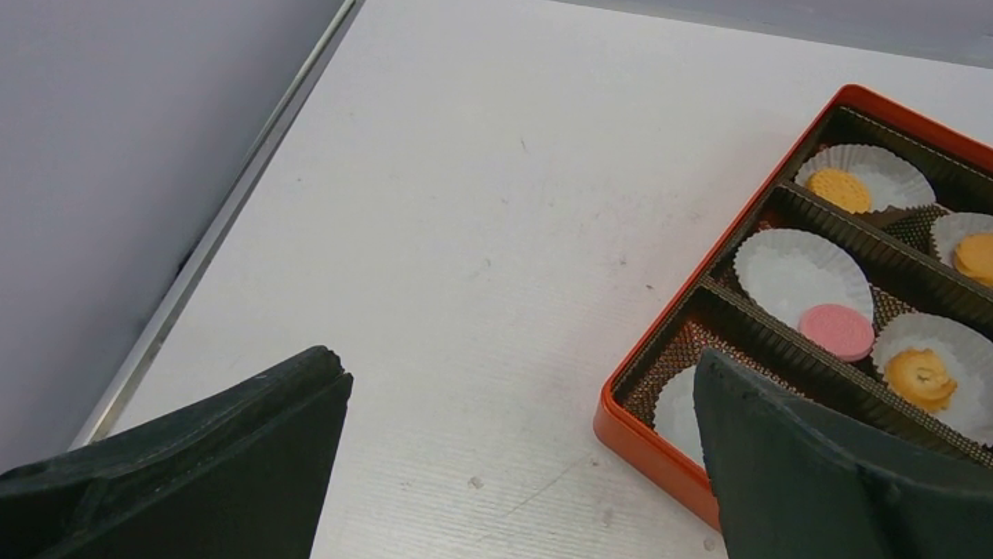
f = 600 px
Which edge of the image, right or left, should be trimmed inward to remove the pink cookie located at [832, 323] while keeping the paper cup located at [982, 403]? Left
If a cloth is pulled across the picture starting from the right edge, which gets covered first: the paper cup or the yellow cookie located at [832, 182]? The paper cup
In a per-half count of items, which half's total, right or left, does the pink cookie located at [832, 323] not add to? Left
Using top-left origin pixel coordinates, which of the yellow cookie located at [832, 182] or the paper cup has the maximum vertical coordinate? The paper cup
